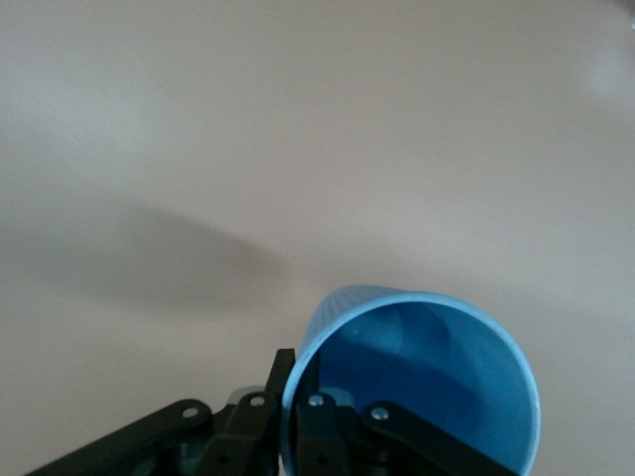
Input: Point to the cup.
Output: column 427, row 388
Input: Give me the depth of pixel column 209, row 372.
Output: About 30.8 centimetres.
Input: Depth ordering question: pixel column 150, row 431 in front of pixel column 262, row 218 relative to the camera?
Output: Yes.
